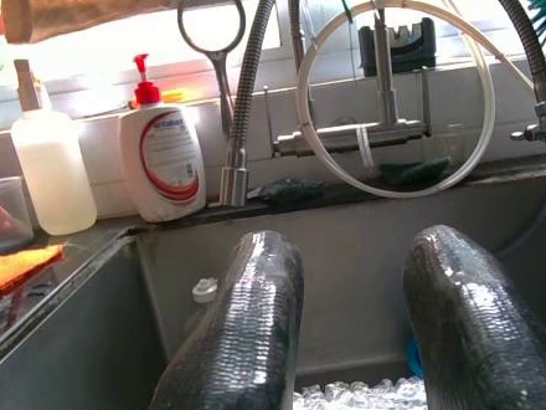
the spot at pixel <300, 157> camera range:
23.9 in.
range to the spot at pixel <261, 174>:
24.9 in.
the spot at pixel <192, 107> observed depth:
24.9 in.
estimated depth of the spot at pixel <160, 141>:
23.2 in.
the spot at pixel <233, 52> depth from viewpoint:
24.9 in.
